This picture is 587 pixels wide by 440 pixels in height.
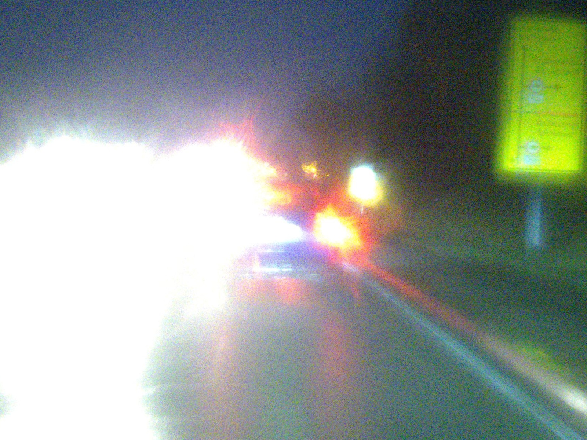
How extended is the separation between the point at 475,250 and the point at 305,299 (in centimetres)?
1291

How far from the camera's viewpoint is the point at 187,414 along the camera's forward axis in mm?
8657

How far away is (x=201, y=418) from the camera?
8.41 metres

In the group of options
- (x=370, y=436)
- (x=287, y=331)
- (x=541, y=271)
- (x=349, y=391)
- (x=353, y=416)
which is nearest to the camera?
(x=370, y=436)

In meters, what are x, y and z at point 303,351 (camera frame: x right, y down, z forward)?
(0.10, 1.23, 11.82)

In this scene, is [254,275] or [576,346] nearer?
[576,346]

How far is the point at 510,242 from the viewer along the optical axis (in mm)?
28720

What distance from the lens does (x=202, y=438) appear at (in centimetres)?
790

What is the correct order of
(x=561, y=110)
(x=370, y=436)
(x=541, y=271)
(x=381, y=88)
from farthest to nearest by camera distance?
(x=381, y=88)
(x=561, y=110)
(x=541, y=271)
(x=370, y=436)

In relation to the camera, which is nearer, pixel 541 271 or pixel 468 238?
pixel 541 271

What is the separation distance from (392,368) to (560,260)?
14.7 meters

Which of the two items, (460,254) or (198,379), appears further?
(460,254)

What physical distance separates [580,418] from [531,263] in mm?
16646

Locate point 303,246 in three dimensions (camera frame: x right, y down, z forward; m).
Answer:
(0.14, 0.35, 16.77)

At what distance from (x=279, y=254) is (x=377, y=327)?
262 cm

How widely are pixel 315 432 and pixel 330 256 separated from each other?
8.81 metres

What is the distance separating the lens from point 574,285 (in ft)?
69.8

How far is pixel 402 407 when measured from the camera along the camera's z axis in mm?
9020

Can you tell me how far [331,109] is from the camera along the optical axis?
63730mm

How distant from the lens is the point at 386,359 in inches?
463

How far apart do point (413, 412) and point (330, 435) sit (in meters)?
0.96

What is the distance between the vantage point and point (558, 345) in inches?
467

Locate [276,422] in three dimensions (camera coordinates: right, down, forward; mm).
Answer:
(-114, 1350, 8434)
